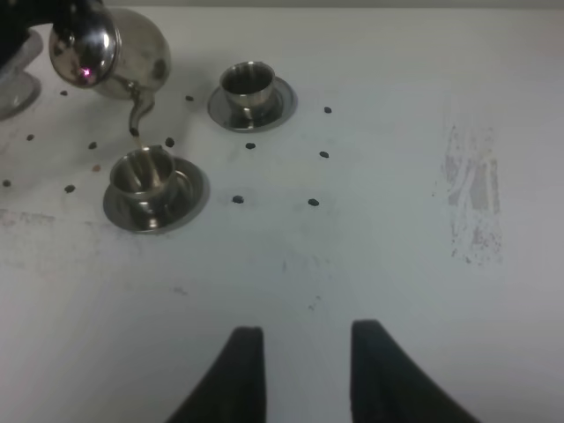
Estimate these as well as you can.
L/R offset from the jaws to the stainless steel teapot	left by 12.0 centimetres
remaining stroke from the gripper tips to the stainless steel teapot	32.2 centimetres
